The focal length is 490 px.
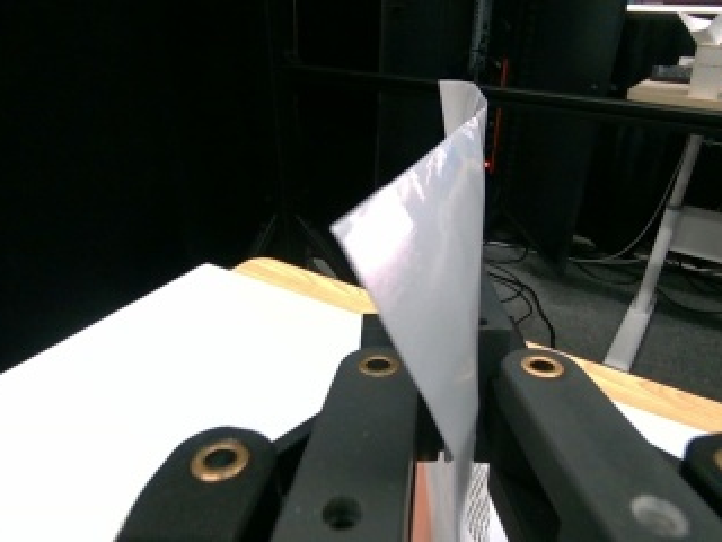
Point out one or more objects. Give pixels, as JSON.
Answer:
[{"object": "packet", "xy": [432, 272]}]

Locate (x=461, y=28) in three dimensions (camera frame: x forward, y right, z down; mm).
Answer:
(1710, 357, -859)

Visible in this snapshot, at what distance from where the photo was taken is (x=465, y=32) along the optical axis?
68.55 inches

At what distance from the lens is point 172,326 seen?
1.541 ft

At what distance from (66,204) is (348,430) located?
117.3cm

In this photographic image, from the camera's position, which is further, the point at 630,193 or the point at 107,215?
the point at 630,193

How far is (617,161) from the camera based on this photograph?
5.607 ft

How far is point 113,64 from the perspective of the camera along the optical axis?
104.5cm

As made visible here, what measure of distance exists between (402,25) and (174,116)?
0.633m

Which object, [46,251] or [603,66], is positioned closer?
[46,251]

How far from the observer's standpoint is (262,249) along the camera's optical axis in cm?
154.0

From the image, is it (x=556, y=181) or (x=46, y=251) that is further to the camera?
(x=556, y=181)

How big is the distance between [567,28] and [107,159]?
1274mm

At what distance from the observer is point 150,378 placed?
0.408 metres

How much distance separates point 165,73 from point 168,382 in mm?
959

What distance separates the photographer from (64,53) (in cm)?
96.3

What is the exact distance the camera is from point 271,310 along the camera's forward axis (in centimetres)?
48.5

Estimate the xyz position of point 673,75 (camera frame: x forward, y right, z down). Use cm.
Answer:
(107.7, 71.8, -44.9)
